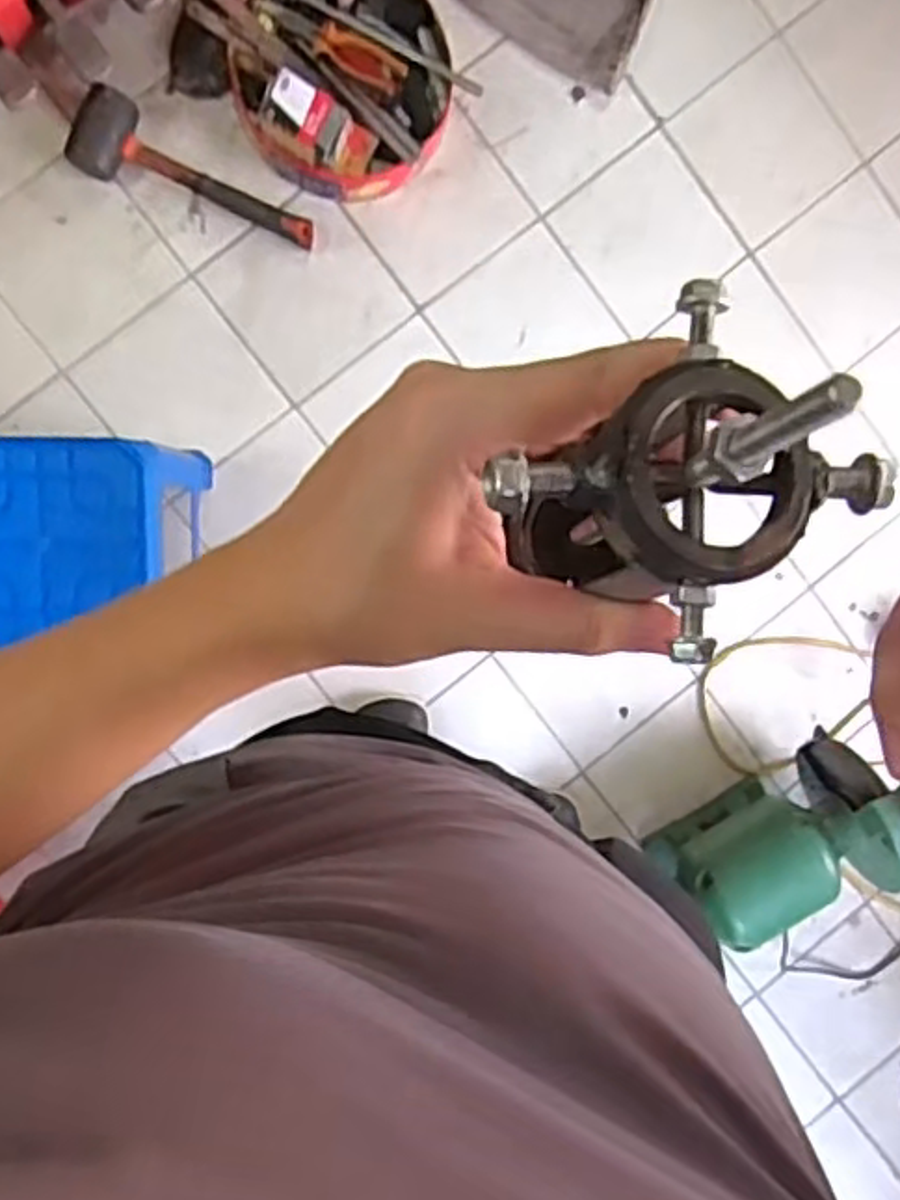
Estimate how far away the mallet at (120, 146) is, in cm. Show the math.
Endpoints: (83, 96), (309, 251)
Actual span: about 32.4 cm
Apparent span = sqrt((309 - 83)^2 + (251 - 96)^2) = 274 px
Focal length: about 1040 px
Depth = focal length * actual span / apparent span = 1040 * 32.4 / 274 = 123.0 cm
